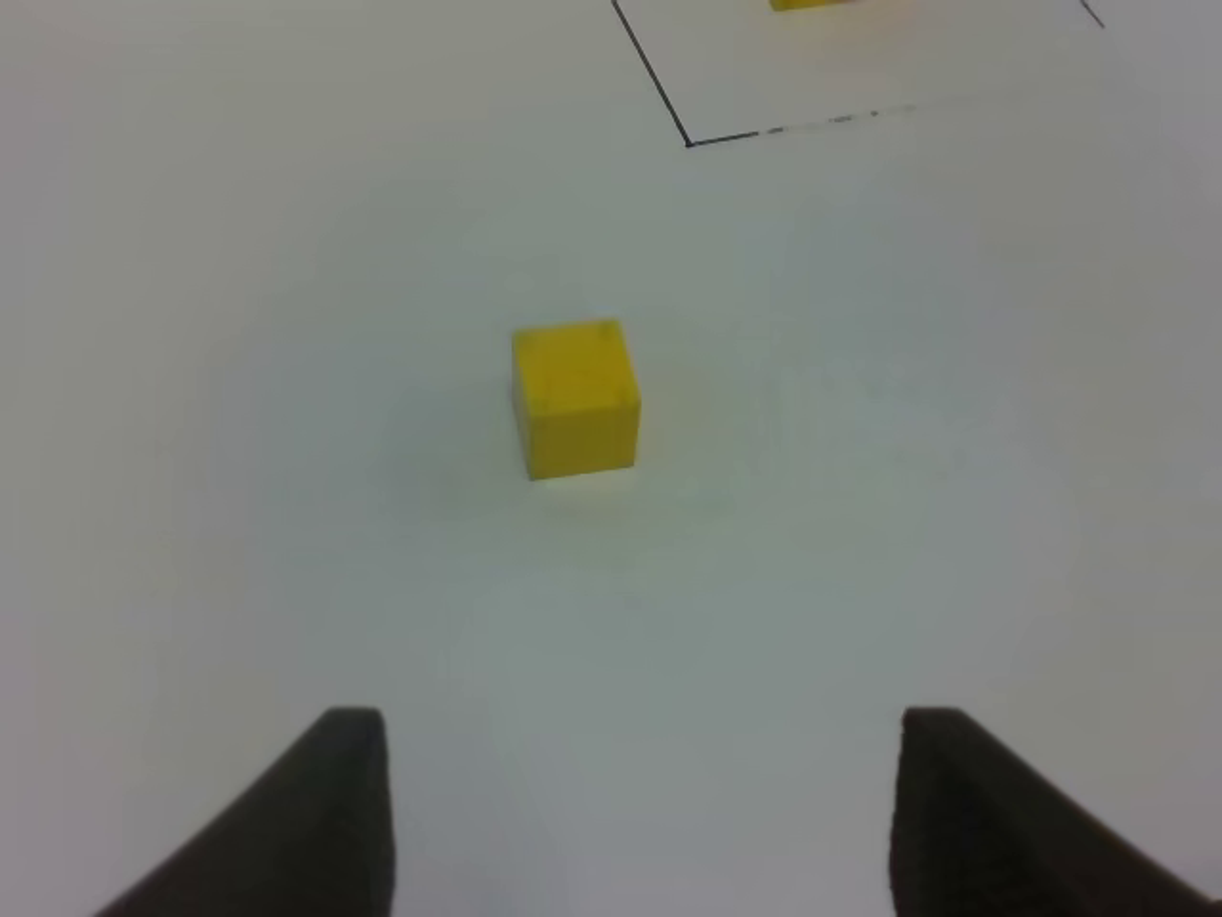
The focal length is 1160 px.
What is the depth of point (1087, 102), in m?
0.548
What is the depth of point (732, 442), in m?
0.437
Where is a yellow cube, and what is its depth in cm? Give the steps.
Position in the image: (575, 400)
Edge pixels: (568, 323), (586, 473)
Size in the image = √((586 - 568)² + (473 - 323)²) = 151 px
Real size ≈ 5.5 cm
Depth = focal length · real size / size in the image = 1160 · 5.5 / 151 = 42.3 cm
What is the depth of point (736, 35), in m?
0.585
